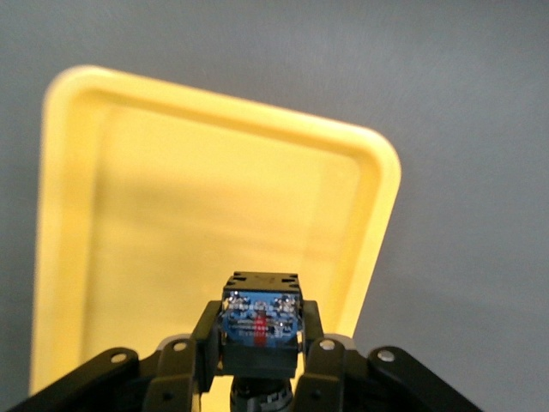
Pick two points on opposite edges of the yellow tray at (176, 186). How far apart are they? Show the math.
Physical size ~ 27.0 cm
Edge pixels: (37, 228), (380, 244)
Size in the image = sqrt((380 - 37)**2 + (244 - 228)**2) = 343 px
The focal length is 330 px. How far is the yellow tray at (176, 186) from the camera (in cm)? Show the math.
Distance from the camera = focal length * physical size / size in the image = 330 * 27.0 / 343 = 26.0 cm
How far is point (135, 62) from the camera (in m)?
0.260
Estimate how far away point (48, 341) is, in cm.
28.9
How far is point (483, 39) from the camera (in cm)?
25.1
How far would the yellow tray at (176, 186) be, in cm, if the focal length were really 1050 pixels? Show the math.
Distance from the camera = focal length * physical size / size in the image = 1050 * 27.0 / 343 = 82.7 cm
